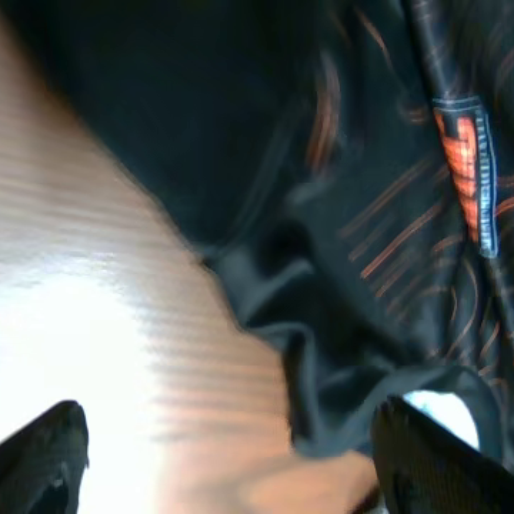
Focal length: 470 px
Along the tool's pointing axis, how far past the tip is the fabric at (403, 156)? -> Approximately 0.107 m.
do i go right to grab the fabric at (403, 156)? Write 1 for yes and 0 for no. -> 1
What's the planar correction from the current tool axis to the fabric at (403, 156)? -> Right by 0.067 m, then up by 0.029 m.
